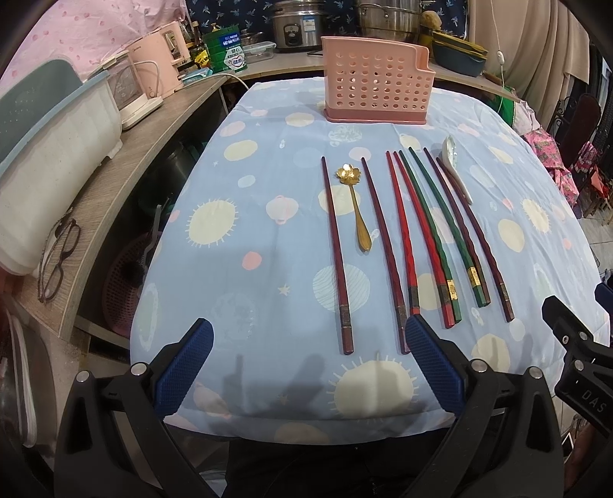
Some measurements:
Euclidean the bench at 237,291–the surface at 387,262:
138 mm
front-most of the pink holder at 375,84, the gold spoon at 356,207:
The gold spoon
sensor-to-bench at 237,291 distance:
204 mm
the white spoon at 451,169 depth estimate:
259 mm
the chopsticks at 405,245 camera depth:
211 mm
